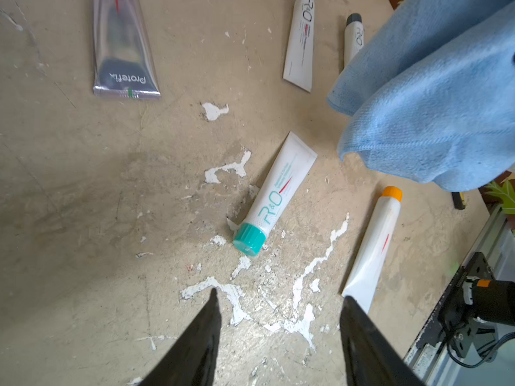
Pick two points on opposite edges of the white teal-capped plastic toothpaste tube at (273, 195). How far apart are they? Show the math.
Actual size: about 3.4 cm
Edges: (260, 188), (288, 203)
Apparent size = sqrt((288 - 260)^2 + (203 - 188)^2) = 32 px
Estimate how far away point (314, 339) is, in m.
0.248
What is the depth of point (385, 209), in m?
0.320
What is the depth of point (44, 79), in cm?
18.8
